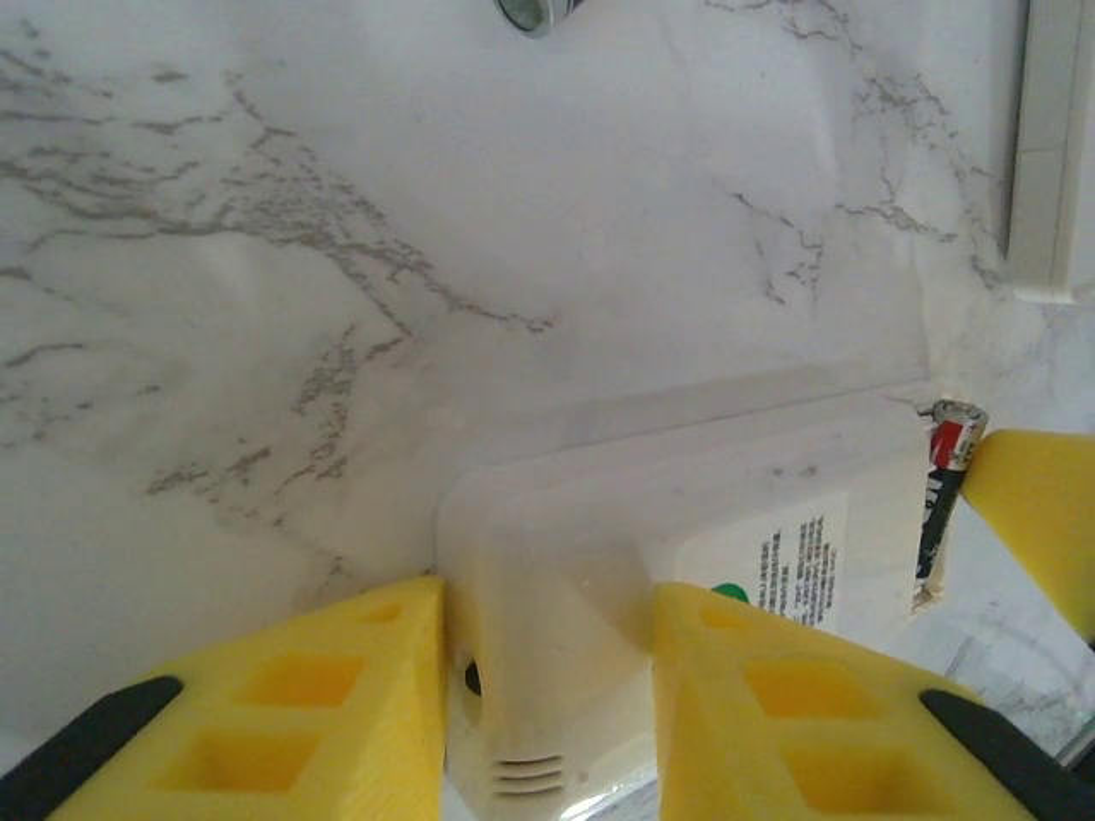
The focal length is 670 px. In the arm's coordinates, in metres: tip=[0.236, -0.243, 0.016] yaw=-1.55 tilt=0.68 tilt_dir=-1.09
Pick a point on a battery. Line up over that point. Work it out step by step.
Battery: pixel (960, 419)
Spot straight below the gripper: (552, 616)
Gap right in the picture ≈ 0.093 m
Gap up in the picture ≈ 0.018 m
Picture right, in the arm's axes = (cos(yaw), sin(yaw)) = (cos(-1.55), sin(-1.55)) = (0.021, -1.000)
Picture up, in the arm's axes = (-sin(yaw), cos(yaw)) = (1.000, 0.021)
Move = gap right · picture right + gap up · picture up = 0.093 · (0.021, -1.000) + 0.018 · (1.000, 0.021) = (0.020, -0.093) m
New position = tip + move = (0.236, -0.243) + (0.020, -0.093) = (0.256, -0.336) m
Length of the move = √(0.020² + (-0.093)²) = 0.095 m
Lined up before the move (within 0.02 m)? 0.095 ≥ 0.02, so no
